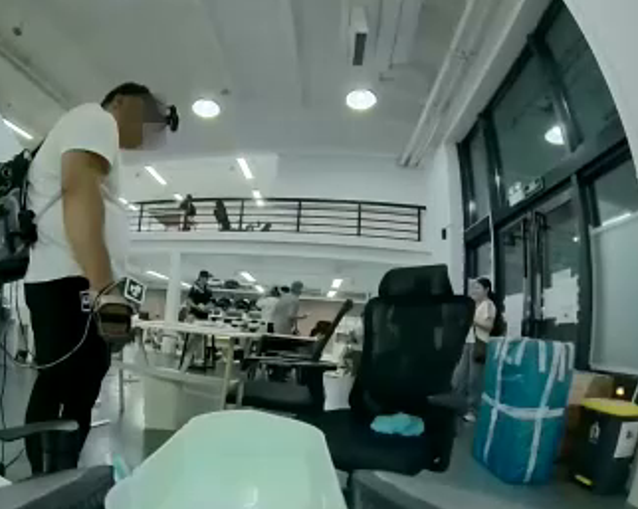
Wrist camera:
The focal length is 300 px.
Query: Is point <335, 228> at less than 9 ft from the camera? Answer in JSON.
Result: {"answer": false}
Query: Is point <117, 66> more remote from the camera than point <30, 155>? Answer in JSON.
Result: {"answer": true}
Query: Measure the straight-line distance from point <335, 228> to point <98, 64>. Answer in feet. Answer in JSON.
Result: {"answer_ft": 17.2}
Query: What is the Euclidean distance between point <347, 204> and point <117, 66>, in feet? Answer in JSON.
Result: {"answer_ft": 15.9}
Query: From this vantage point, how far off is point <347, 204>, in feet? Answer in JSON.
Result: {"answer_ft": 19.5}
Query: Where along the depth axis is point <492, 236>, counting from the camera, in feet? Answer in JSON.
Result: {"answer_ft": 13.4}
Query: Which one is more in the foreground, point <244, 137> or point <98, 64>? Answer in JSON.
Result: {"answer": "point <98, 64>"}
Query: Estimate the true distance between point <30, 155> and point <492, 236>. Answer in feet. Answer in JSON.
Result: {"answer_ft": 15.4}
